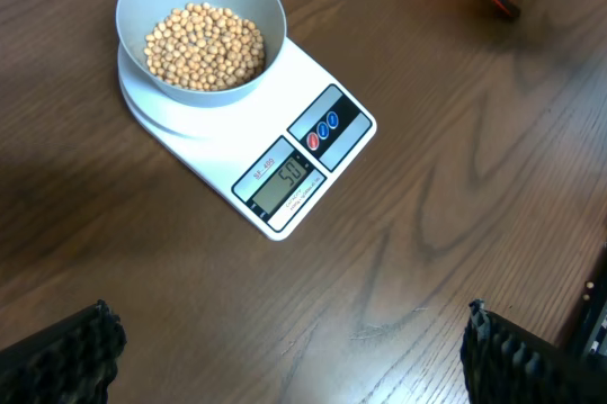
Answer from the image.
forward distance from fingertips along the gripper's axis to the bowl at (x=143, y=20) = 23.8 centimeters
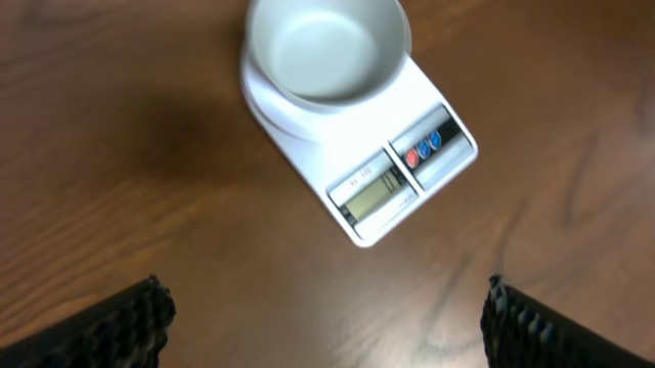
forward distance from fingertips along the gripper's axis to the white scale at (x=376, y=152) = 21.0 centimeters
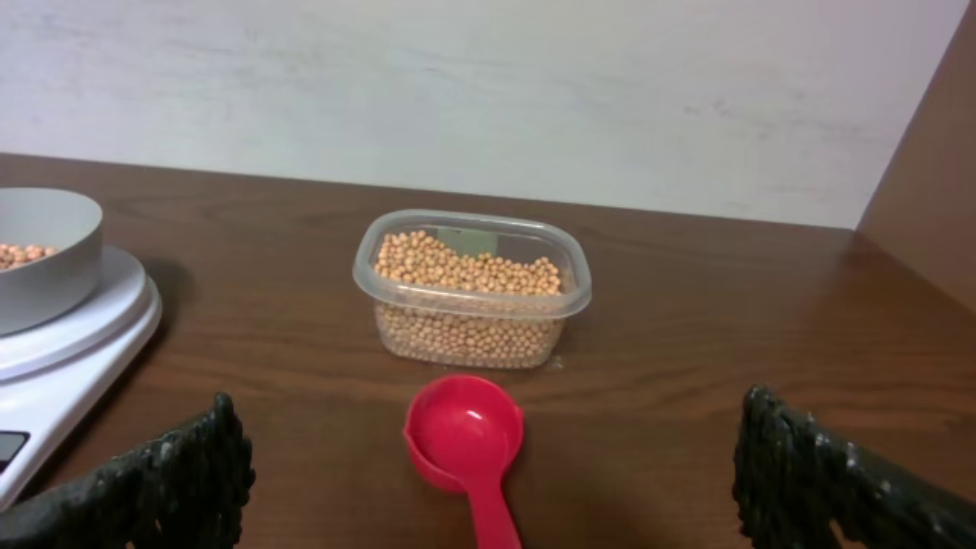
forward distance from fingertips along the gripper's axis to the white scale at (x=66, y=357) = 16.7 centimeters
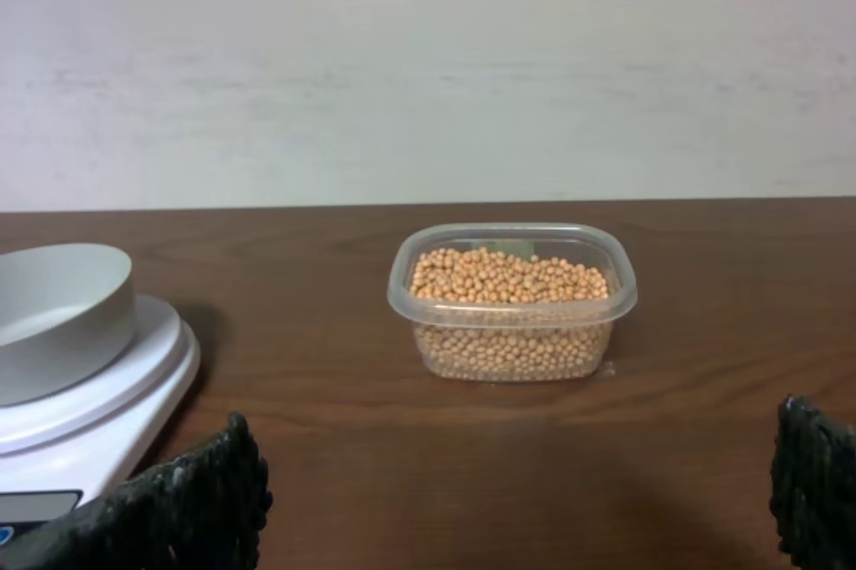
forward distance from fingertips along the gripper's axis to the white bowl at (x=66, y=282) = 23.9 centimeters
